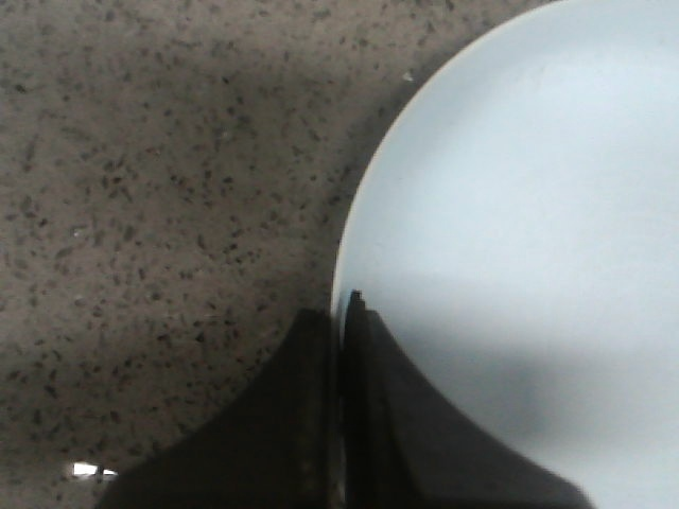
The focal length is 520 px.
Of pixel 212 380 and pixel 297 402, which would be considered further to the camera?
pixel 212 380

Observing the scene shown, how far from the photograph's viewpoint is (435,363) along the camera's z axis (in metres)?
0.141

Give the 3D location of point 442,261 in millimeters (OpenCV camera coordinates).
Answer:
(29, 8, 145)

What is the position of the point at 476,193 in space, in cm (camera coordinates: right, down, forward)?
(3.9, -1.1, 14.8)

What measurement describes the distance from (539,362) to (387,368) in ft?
0.234

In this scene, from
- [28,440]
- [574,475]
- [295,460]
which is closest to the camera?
[295,460]

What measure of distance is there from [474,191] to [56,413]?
121mm

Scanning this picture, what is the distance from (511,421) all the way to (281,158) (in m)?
0.095

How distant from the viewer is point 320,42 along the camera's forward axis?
0.146m

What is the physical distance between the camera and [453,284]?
0.145 metres

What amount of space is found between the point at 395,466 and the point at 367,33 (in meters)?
0.118

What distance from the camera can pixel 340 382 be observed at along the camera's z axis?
11.5 cm

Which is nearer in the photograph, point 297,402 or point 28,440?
point 297,402

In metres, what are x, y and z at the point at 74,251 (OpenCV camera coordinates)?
(-0.066, 0.005, 0.129)

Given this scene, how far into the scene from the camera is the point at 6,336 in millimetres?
125

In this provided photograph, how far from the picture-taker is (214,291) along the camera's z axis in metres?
0.133

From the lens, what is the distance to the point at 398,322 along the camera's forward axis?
141mm

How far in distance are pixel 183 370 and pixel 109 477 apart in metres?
0.029

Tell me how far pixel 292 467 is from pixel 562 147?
0.127 metres

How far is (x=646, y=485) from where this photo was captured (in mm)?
145

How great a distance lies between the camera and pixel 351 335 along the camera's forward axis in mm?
113

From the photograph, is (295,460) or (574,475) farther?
(574,475)

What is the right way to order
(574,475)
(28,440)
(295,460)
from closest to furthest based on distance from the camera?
(295,460)
(28,440)
(574,475)
